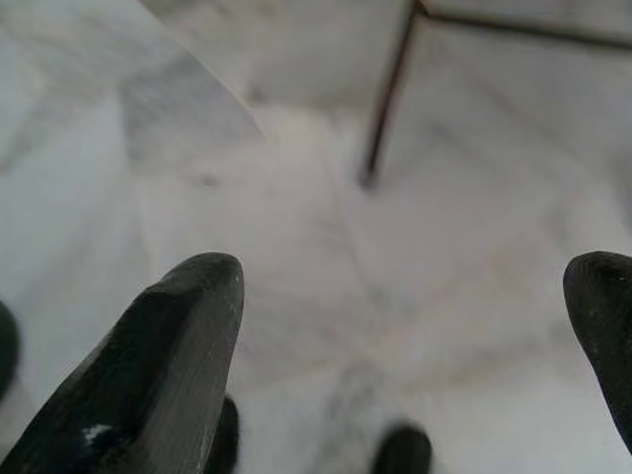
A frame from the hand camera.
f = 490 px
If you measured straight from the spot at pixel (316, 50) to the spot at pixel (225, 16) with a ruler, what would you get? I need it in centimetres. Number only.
17.1

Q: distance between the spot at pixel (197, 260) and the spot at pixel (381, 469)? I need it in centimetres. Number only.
56.4

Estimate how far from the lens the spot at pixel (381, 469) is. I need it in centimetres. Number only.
57.8

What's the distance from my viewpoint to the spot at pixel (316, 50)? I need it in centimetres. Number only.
78.6

